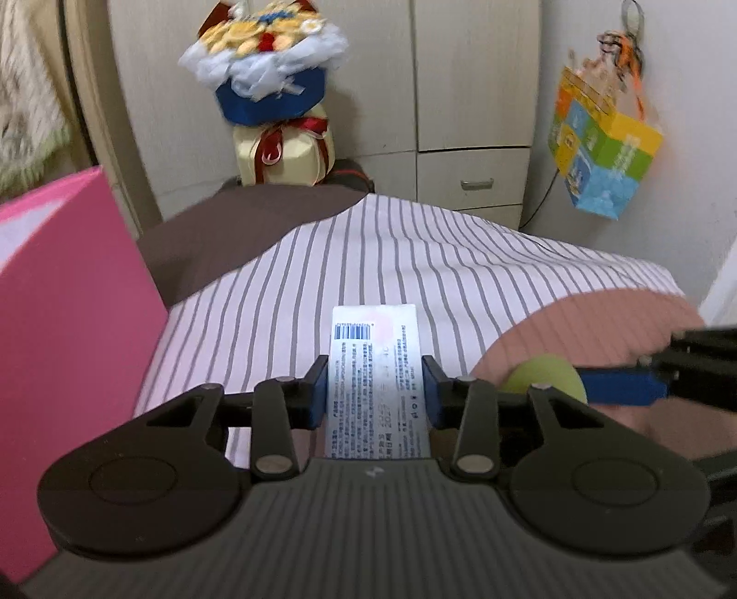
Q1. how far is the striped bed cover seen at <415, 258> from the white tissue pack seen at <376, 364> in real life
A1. 117 millimetres

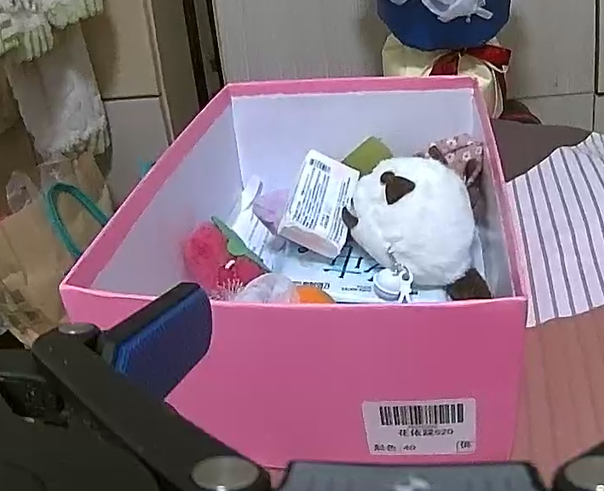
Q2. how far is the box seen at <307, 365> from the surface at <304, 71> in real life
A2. 936 millimetres

